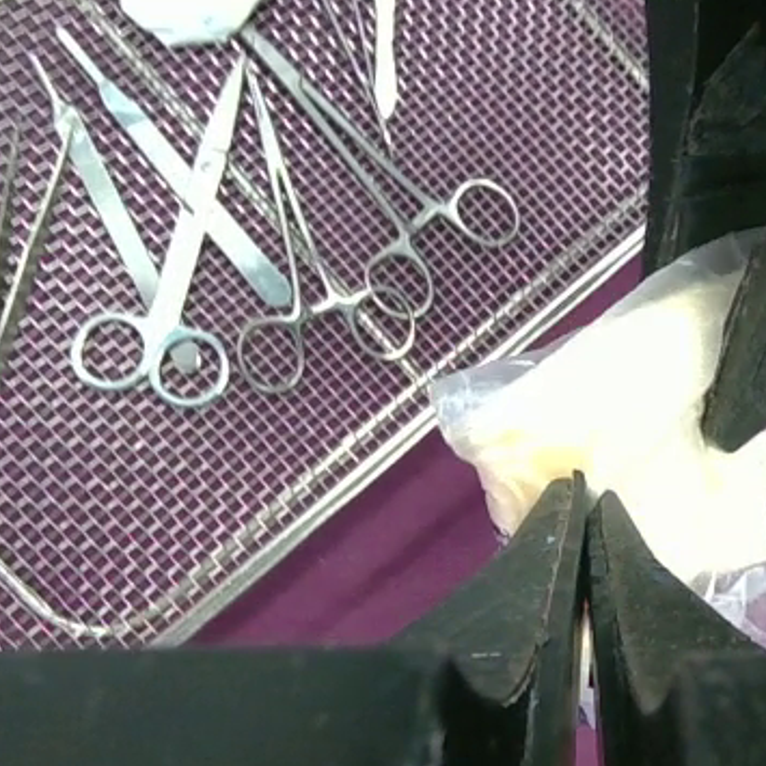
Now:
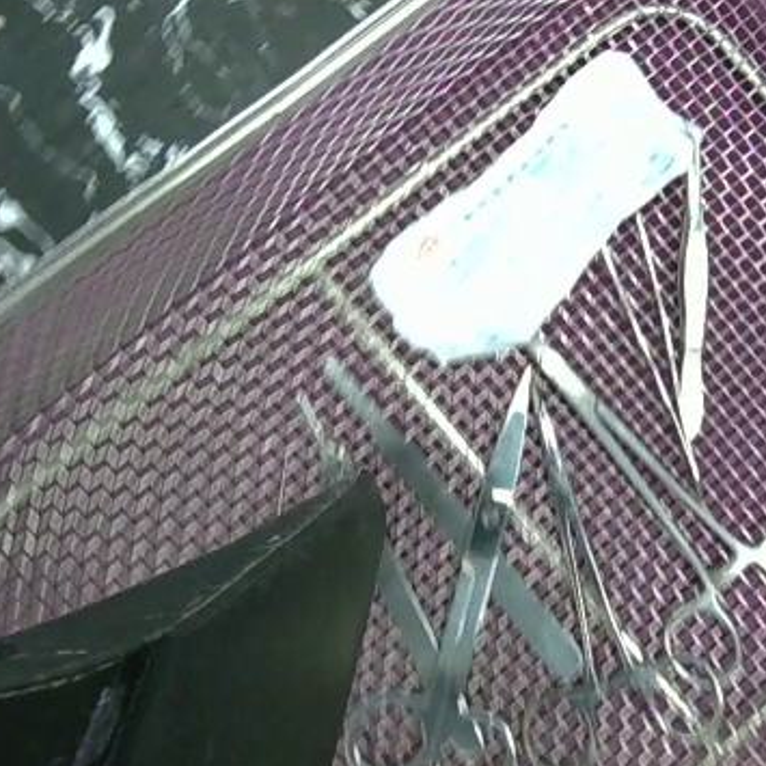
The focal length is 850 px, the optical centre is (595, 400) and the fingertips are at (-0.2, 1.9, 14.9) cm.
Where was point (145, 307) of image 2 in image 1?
out of view
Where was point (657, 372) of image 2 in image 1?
[356, 64]
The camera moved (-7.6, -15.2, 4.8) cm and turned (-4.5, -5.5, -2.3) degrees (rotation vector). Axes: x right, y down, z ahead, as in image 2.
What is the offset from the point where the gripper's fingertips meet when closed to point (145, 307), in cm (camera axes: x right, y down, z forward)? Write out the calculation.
In image 1: out of view, so can't triangulate
Depth by eye ~ 24.8 cm
Right of the camera ~ -13.3 cm
Down from the camera ~ -2.7 cm
From the fingertips = (right, down, depth) - fingertips = (-13.3, -2.7, 24.8) - (-0.2, 1.9, 14.9) = (-13.1, -4.6, 9.9) cm
Between the fingers? no
